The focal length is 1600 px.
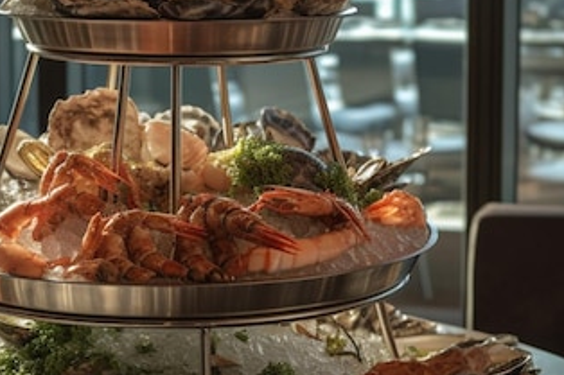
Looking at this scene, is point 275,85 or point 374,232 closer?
point 374,232

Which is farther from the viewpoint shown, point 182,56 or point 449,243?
point 449,243

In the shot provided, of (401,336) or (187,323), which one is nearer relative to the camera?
(187,323)

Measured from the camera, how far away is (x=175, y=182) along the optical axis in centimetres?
236

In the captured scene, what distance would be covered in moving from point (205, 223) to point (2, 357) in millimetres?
503

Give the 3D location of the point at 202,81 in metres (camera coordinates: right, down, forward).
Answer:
(-0.25, -0.33, 4.99)

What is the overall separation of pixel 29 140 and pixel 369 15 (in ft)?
7.65

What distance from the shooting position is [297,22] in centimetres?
232

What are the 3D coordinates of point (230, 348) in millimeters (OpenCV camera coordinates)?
(-84, 264, 2614)

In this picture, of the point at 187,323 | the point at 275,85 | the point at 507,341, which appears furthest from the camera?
the point at 275,85

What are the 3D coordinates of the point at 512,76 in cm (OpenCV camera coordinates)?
(68, -33, 480)

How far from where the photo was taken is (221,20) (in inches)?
88.9

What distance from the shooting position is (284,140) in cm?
275

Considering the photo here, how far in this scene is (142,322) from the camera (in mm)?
2203

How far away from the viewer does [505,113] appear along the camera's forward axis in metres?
4.77

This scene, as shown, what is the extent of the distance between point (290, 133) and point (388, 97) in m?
2.24

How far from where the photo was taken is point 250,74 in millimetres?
4950

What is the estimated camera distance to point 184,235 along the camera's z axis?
224cm

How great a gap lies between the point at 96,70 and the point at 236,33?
2.84m

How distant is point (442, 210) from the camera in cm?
497

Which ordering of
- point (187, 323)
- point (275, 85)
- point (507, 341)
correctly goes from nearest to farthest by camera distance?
point (187, 323) → point (507, 341) → point (275, 85)

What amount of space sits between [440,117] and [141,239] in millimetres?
2801

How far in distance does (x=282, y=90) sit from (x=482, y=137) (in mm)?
627
